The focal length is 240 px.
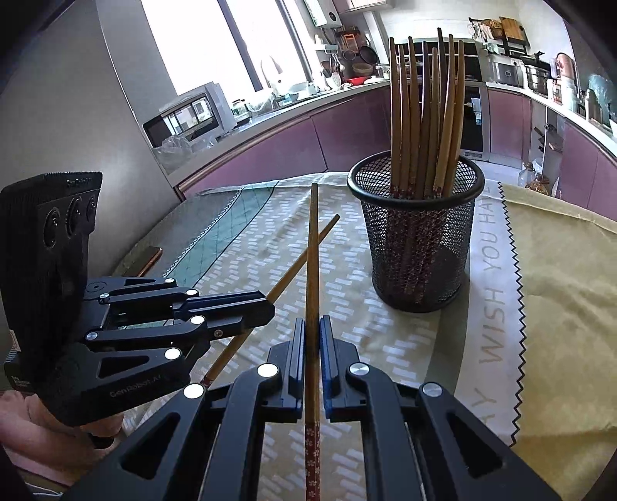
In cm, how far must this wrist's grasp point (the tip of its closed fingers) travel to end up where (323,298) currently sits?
7.7

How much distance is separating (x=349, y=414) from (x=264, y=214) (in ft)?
1.047

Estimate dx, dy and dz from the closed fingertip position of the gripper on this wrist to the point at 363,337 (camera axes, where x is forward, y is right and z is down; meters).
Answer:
(0.038, 0.039, 0.016)

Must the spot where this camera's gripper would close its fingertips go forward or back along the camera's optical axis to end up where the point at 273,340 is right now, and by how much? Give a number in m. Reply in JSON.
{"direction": "forward", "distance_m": 0.059}

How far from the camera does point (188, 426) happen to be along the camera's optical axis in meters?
0.049

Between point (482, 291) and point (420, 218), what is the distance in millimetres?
103

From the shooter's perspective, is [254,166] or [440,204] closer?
[440,204]

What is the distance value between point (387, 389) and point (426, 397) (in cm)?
1.4

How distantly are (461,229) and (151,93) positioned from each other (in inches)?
56.36

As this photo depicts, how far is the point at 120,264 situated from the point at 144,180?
0.213 metres

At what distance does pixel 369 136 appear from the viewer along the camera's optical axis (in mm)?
1509

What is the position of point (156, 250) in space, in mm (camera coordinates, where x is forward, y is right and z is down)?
(379, -288, -30)

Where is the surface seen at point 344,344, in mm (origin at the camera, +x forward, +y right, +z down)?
(98, 15, 34)

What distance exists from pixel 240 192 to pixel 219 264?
0.193 m

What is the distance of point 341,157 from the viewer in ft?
4.147

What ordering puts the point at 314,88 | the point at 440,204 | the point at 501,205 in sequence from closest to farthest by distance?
the point at 440,204 → the point at 501,205 → the point at 314,88

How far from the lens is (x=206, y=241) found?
35.4cm

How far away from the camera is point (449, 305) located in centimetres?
15.9

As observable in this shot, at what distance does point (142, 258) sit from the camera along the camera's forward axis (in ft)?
1.249

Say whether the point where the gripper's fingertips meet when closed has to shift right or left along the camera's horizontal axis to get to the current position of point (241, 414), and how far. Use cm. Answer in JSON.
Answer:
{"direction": "left", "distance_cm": 2.1}

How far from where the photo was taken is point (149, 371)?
73mm

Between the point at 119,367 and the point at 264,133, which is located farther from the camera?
the point at 264,133

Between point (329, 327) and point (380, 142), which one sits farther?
point (380, 142)

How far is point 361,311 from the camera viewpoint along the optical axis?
0.603 ft

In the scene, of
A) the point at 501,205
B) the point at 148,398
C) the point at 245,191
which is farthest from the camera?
the point at 245,191

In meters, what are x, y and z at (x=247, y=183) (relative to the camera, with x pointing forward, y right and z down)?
(0.806, -0.224, -0.304)

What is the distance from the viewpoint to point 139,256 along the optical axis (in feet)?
1.306
